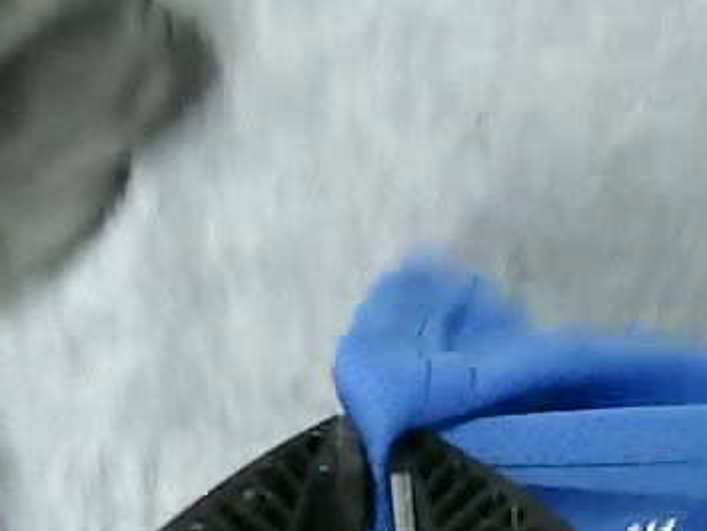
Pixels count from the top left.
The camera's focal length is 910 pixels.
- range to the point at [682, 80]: 26 cm
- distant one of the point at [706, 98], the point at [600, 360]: the point at [706, 98]
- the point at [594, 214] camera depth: 26 cm
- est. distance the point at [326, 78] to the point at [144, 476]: 12 cm
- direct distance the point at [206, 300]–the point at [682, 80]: 15 cm
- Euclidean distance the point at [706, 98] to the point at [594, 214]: 5 cm
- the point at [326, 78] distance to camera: 26 cm
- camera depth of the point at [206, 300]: 26 cm
